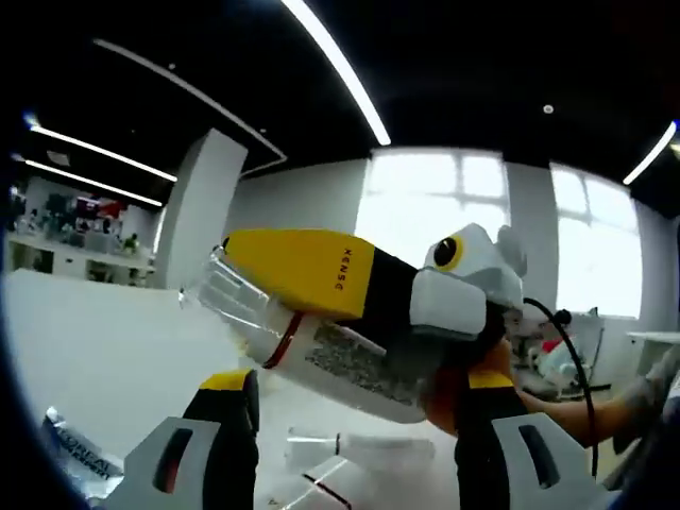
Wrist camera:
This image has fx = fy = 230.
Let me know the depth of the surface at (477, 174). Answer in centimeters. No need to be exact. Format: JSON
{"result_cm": 218}
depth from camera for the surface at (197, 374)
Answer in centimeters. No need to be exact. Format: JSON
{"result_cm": 23}
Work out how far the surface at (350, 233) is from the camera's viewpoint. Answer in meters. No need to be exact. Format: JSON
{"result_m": 2.65}
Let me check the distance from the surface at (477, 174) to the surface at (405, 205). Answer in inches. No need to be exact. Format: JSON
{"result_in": 39}
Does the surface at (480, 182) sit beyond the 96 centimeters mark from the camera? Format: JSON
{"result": true}
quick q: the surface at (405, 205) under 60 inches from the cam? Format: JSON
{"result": false}
